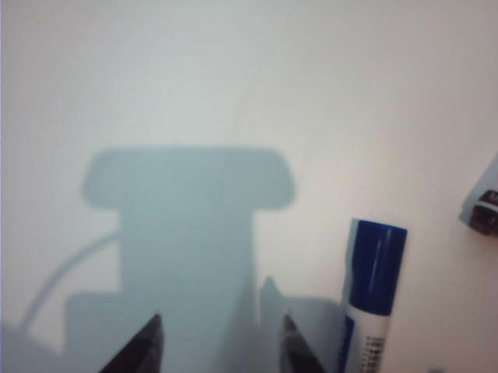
Input: Aligning with the blue-capped marker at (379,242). Lateral correction? Vertical correction in inches?
Output: Right by 2.0 inches / up by 0.1 inches.
Input: Tell me the distance between the camera and the blue-capped marker. Report lengths in inches.
Output: 4.9 inches.
